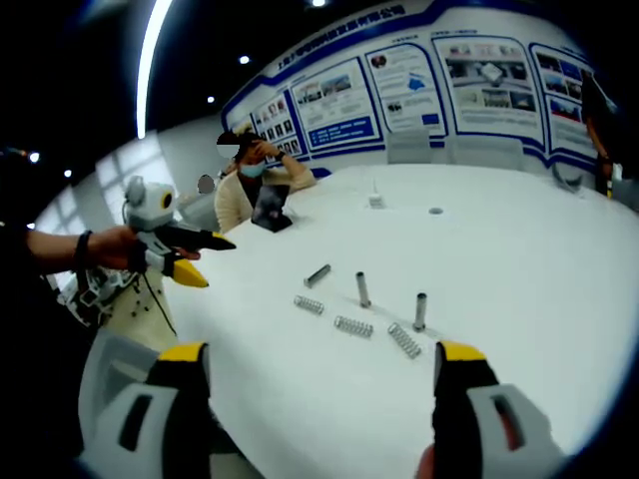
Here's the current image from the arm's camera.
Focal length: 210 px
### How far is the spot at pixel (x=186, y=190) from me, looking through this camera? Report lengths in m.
3.60 meters from the camera.

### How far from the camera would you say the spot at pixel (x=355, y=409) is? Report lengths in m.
0.16 meters, roughly.

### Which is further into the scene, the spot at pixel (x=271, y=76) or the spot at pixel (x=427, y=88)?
Looks like the spot at pixel (x=271, y=76).

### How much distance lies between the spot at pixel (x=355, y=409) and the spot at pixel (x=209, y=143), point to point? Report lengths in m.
Looks like 5.05 meters.

